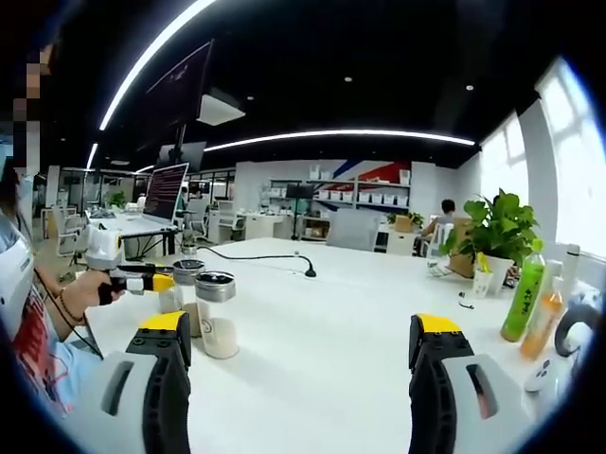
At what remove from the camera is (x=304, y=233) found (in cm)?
529.6

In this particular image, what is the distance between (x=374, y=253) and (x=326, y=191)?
439.0cm

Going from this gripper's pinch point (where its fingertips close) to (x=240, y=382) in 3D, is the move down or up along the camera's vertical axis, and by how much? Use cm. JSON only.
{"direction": "down", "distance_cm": 14.0}

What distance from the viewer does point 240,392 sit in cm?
16.7

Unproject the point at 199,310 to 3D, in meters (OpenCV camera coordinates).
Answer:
(-0.132, 0.110, 0.219)

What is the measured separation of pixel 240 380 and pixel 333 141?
512.6 cm

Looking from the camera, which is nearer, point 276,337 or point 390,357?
point 390,357

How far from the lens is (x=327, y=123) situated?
138.96 inches

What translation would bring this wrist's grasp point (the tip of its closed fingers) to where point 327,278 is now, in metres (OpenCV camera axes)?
(0.073, 0.114, 0.501)

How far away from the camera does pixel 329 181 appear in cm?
522.9

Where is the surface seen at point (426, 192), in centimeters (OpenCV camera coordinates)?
(314.6, -85.2, 426.5)

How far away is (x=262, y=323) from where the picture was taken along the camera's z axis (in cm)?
33.7

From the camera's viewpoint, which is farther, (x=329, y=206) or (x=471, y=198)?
(x=329, y=206)

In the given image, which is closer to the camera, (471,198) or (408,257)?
(408,257)

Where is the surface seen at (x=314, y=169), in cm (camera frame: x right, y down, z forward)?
(37.6, -156.6, 537.3)

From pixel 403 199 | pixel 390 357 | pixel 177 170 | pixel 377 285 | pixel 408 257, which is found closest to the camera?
pixel 390 357

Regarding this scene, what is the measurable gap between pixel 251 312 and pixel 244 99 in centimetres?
321.8

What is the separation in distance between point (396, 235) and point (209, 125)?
13.386 feet

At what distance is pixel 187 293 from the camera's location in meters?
0.251

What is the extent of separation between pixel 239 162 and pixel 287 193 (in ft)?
9.472

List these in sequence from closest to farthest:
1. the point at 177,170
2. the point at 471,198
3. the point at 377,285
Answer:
the point at 377,285 < the point at 177,170 < the point at 471,198

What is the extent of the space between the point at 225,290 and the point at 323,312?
25.2 cm

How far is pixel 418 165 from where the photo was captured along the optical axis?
4342 mm

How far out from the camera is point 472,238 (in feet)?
1.723

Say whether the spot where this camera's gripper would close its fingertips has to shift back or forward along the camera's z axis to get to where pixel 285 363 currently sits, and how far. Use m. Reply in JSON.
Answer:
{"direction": "forward", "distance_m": 0.107}

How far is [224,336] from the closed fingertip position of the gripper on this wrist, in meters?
0.173

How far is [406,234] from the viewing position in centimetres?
261.6
